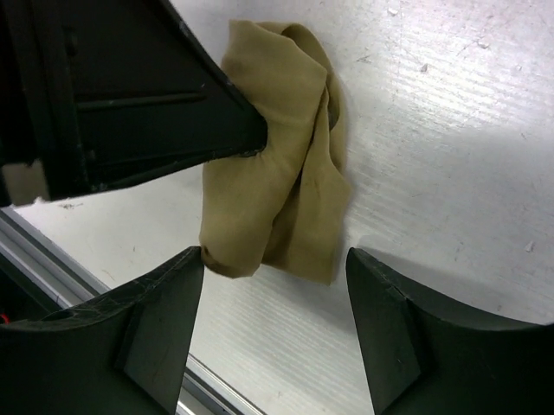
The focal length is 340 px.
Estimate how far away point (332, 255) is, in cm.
15.3
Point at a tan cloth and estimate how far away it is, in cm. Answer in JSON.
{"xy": [275, 202], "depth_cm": 14.7}
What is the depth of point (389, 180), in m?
0.14
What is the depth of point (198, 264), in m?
0.14
